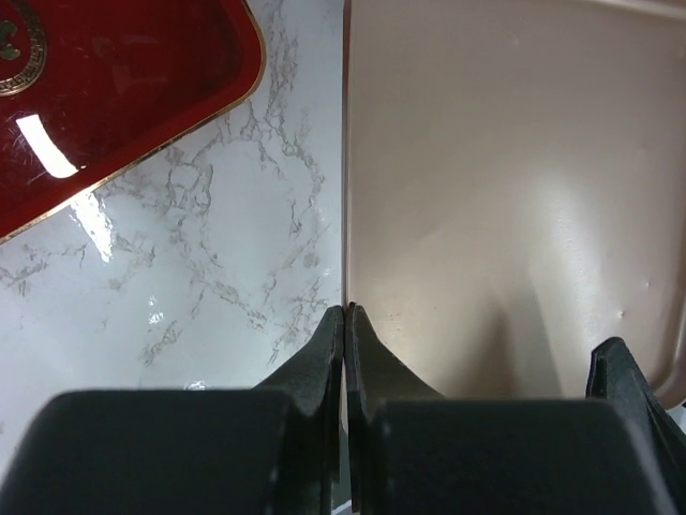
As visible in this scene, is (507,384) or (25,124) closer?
(507,384)

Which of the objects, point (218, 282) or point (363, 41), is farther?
point (218, 282)

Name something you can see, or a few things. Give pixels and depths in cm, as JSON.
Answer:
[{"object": "lid", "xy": [504, 193], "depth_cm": 17.2}]

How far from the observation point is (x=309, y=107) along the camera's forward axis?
27.7 centimetres

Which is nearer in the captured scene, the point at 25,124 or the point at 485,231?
the point at 485,231

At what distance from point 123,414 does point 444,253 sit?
5.70 inches

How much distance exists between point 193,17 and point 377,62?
0.473ft

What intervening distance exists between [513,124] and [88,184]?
21.7 cm

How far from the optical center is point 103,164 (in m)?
0.233

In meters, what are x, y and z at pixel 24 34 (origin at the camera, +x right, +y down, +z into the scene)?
(-0.158, -0.109, 0.203)

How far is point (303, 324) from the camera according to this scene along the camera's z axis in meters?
0.344

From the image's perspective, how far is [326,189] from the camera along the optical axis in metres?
0.305

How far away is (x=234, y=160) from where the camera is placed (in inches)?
10.64

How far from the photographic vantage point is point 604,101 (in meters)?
0.181

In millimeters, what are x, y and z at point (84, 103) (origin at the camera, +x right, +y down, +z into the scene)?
(-143, -84, 223)

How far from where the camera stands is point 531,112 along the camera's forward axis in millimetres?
170

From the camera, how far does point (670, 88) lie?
19.2cm

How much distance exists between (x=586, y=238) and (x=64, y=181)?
0.272 meters
